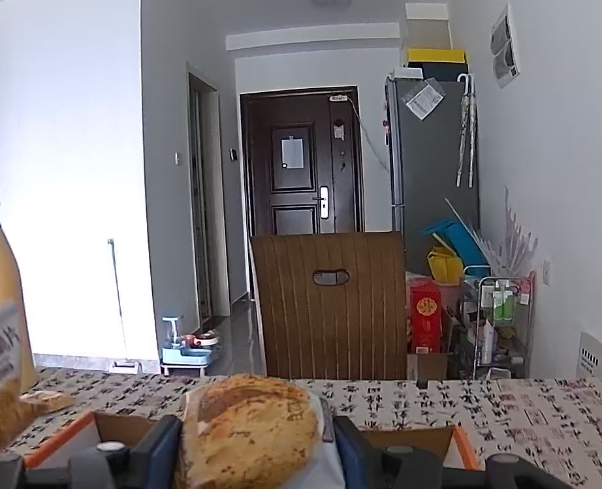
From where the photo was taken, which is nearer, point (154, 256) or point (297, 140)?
point (154, 256)

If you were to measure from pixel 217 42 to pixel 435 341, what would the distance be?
11.851 ft

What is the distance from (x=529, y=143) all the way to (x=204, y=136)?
289.6 centimetres

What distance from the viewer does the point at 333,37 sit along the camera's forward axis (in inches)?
173.75

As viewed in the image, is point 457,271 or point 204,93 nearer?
point 457,271

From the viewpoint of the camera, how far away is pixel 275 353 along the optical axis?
3.839ft

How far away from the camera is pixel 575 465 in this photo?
390 millimetres

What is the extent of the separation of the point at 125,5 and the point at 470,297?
2611 mm

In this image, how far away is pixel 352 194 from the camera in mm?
4844

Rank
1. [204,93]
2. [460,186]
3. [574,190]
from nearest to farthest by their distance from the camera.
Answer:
[574,190], [460,186], [204,93]

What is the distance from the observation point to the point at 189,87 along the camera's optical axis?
11.580 feet

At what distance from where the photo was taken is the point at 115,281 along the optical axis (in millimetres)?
2802

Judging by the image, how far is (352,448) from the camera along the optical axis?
10.6cm

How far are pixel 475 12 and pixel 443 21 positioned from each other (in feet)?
3.143

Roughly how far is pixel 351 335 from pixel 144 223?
6.253 feet

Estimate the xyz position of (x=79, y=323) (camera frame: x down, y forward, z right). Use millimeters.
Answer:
(482, 2857, -1418)

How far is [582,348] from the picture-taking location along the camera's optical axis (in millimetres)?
1366

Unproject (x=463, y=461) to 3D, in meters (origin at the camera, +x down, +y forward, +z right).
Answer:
(0.152, 0.312, 0.121)

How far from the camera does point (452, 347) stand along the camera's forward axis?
84.65 inches

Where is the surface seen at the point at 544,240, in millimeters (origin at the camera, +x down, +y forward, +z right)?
(-44, 1809, 995)

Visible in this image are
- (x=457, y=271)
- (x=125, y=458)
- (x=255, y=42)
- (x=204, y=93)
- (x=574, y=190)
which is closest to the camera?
(x=125, y=458)

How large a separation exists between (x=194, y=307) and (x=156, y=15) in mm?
2125

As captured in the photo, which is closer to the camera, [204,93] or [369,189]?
[204,93]
